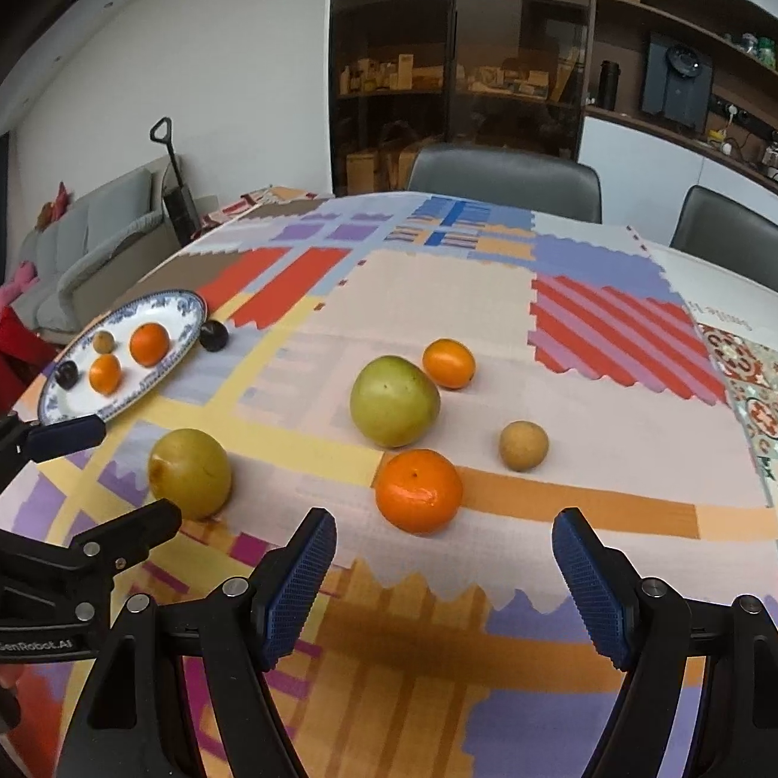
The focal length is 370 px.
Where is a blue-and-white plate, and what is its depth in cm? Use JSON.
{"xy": [177, 309], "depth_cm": 30.3}
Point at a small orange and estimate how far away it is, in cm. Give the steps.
Position in the image: (416, 487)
Edges: (382, 513), (455, 469)
Size in the image = sqrt((455 - 382)^2 + (513 - 469)^2) = 85 px
Real size ≈ 3.9 cm
Depth = focal length * real size / size in the image = 370 * 3.9 / 85 = 17.0 cm
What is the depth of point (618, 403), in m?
0.244
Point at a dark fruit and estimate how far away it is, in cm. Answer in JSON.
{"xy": [214, 336], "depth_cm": 25.8}
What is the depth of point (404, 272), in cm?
36.4
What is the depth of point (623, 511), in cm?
18.5
